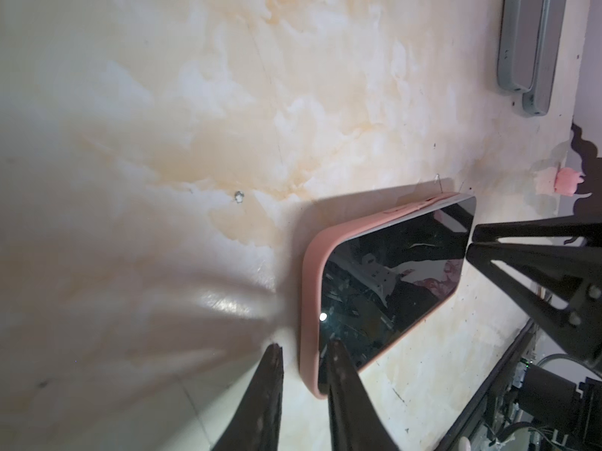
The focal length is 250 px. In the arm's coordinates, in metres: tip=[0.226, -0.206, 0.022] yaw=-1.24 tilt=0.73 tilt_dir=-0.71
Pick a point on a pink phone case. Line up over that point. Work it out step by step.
Pink phone case: pixel (313, 296)
Spot straight below the gripper: (280, 341)
Error right in the picture ≈ 0.009 m
Error up in the picture ≈ 0.019 m
Picture right, in the arm's axes = (cos(yaw), sin(yaw)) = (cos(-1.24), sin(-1.24)) = (0.325, -0.946)
Picture up, in the arm's axes = (-sin(yaw), cos(yaw)) = (0.946, 0.325)
Move = error right · picture right + error up · picture up = 0.009 · (0.325, -0.946) + 0.019 · (0.946, 0.325) = (0.021, -0.002) m
Goal = tip + move = (0.226, -0.206) + (0.021, -0.002) = (0.247, -0.208) m
Distance to move = √(0.021² + (-0.002)²) = 0.021 m
Lined up already (within 0.02 m)? 0.021 ≥ 0.02, so no
